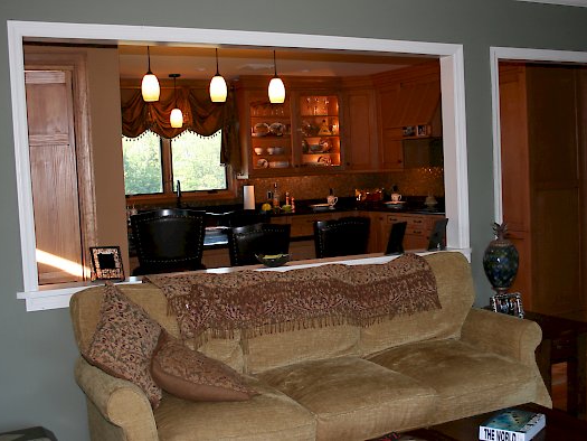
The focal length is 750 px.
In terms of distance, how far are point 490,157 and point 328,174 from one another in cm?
449

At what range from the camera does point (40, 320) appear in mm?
3703

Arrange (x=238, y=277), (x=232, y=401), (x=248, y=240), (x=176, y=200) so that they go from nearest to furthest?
(x=232, y=401), (x=238, y=277), (x=248, y=240), (x=176, y=200)

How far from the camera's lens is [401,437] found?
2.83 metres

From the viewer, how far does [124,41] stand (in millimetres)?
3887

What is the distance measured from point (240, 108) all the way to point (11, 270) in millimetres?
5619

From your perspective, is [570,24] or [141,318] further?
[570,24]

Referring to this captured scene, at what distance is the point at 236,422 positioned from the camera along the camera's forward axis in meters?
3.11

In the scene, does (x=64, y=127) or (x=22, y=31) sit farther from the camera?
(x=64, y=127)

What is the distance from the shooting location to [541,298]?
6.57 metres

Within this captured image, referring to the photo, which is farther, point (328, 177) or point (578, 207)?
point (328, 177)

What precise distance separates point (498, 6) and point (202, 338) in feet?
9.75

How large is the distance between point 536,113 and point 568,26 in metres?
1.22

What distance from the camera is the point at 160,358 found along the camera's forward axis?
3.22 m

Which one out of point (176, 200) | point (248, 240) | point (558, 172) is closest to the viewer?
point (248, 240)

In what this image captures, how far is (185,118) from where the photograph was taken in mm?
8871

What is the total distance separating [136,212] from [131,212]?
0.14 m

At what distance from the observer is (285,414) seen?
3222 millimetres

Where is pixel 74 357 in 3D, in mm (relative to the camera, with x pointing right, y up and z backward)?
(-1090, -681, -3775)

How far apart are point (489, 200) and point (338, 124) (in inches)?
179

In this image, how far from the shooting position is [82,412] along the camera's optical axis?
3.80m

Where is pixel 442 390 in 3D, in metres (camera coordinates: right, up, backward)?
(0.71, -0.81, -3.61)

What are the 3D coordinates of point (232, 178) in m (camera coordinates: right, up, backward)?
(-0.75, 0.51, -9.20)
